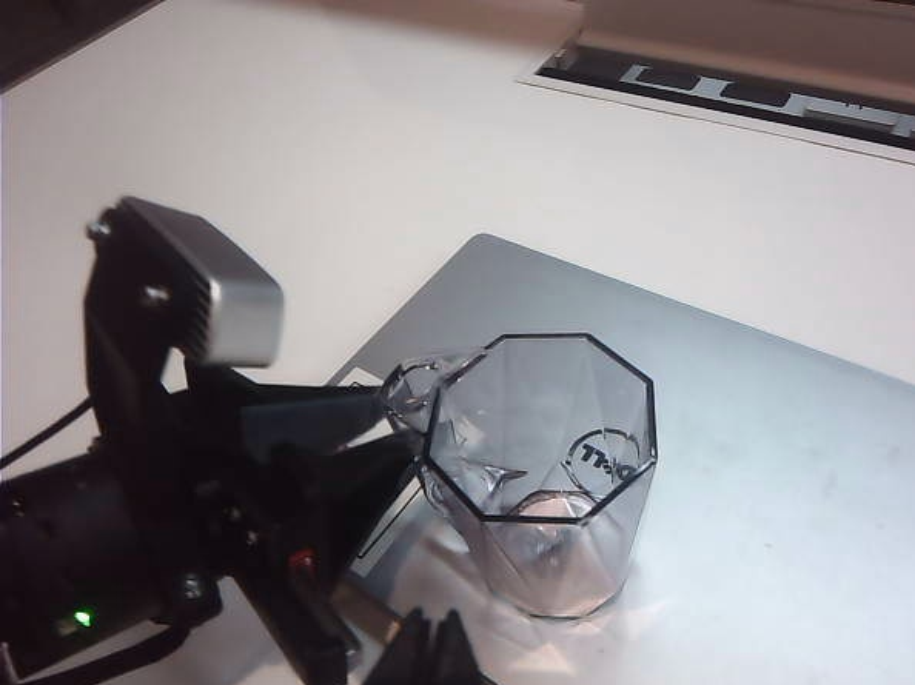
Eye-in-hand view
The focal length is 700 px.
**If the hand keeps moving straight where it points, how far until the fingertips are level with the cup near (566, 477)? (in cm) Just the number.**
18.9

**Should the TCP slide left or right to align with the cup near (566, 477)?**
right

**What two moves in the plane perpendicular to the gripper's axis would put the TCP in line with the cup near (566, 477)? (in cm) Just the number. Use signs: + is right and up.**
(3.5, -13.2)

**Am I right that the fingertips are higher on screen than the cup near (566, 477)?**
no

